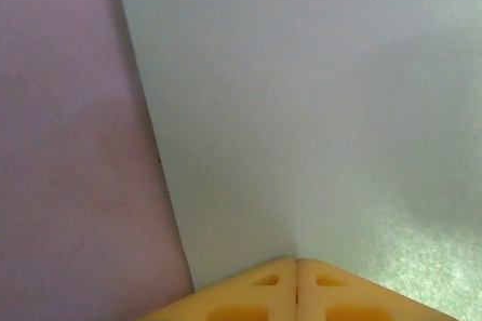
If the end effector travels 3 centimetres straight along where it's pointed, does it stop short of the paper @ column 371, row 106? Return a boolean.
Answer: false
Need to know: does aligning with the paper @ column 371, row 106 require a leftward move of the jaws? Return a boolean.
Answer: false
